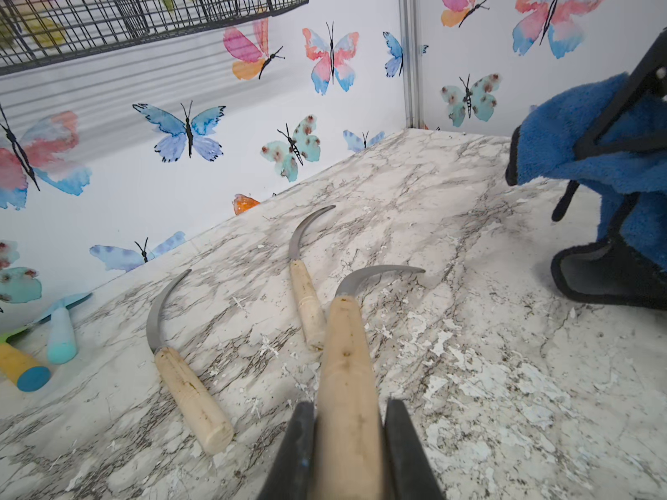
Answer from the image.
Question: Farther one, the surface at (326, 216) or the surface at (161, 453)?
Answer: the surface at (326, 216)

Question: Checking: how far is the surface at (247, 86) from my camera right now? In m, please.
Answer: The camera is 0.542m from the surface at (247, 86).

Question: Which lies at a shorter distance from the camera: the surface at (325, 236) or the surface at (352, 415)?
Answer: The surface at (352, 415), it seems.

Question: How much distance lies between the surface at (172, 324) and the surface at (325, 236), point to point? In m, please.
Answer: roughly 0.226m

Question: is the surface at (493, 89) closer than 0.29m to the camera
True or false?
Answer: false

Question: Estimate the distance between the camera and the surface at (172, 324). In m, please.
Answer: Somewhere near 0.346m.

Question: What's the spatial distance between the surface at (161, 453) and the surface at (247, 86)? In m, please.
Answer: roughly 0.546m

